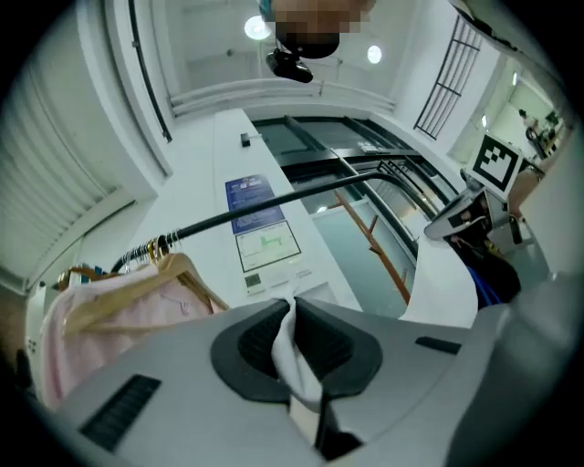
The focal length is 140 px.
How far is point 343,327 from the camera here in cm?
5.9

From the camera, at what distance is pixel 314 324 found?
0.078 meters

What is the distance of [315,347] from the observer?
0.076m
